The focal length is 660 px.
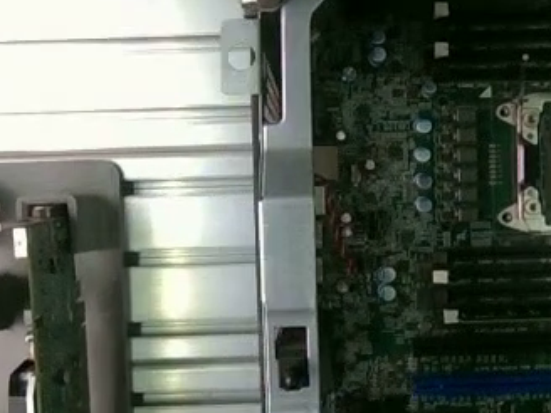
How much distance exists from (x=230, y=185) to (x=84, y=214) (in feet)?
0.258

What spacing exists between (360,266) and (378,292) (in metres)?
0.017

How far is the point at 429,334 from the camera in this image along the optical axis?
1.138ft

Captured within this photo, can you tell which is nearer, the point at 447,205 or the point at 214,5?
the point at 447,205

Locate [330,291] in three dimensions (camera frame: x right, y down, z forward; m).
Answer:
(0.029, 0.045, 0.349)

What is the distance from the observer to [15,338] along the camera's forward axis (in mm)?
380

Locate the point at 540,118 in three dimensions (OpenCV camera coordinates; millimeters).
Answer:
(141, -47, 342)

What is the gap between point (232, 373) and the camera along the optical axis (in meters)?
0.376

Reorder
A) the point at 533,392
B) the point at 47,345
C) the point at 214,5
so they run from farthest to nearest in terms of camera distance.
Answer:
the point at 214,5 → the point at 533,392 → the point at 47,345

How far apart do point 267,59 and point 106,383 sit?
0.235m

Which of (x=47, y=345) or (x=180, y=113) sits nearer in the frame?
(x=47, y=345)

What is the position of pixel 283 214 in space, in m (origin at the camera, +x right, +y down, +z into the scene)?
(0.003, 0.002, 0.202)

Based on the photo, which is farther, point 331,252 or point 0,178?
point 0,178

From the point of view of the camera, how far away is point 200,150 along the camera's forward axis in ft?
1.234

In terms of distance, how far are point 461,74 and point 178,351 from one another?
218mm

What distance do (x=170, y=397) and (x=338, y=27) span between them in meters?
0.225

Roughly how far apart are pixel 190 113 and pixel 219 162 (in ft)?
0.104

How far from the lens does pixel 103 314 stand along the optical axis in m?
0.377

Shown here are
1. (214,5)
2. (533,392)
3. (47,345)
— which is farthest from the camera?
(214,5)

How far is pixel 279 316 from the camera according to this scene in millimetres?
203

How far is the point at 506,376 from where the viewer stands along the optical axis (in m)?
0.342

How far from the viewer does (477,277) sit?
13.48 inches

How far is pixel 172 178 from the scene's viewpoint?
37.7 cm
